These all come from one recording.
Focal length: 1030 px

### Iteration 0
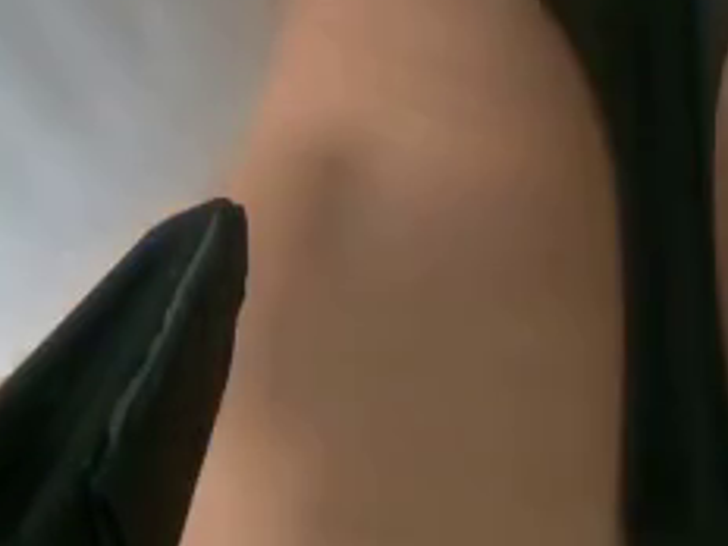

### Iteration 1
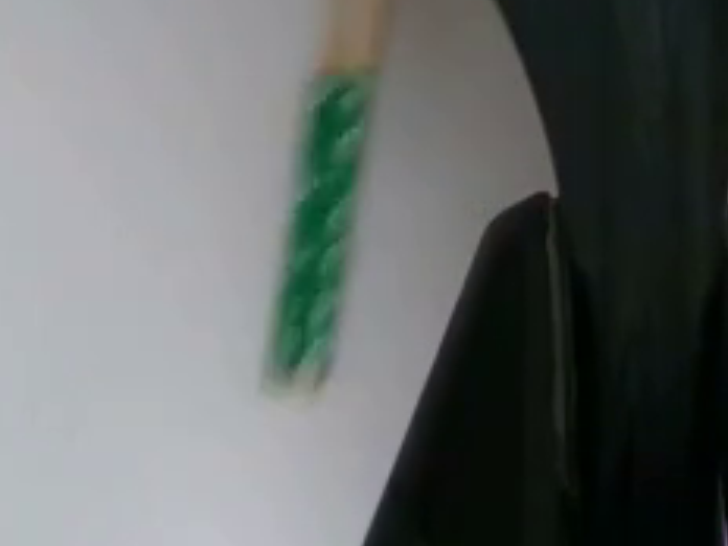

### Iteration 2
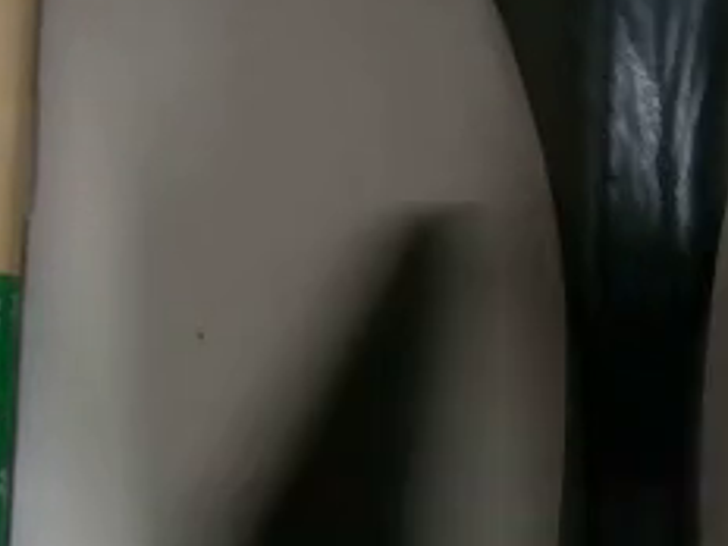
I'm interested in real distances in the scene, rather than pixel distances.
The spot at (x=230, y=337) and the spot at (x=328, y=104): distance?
Straight line: 0.032 meters.
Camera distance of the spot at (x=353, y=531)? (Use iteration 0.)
I'd say 0.176 meters.
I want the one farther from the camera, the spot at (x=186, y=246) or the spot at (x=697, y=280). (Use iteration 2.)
It's the spot at (x=186, y=246).
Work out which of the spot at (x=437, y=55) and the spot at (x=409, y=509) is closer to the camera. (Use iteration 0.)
The spot at (x=409, y=509), it seems.
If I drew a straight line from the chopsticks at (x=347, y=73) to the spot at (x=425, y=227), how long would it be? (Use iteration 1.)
About 0.038 meters apart.
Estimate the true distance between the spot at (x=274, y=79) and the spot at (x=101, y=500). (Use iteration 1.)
It's about 0.108 meters.
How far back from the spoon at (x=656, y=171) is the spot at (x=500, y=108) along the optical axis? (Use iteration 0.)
Approximately 0.029 meters.
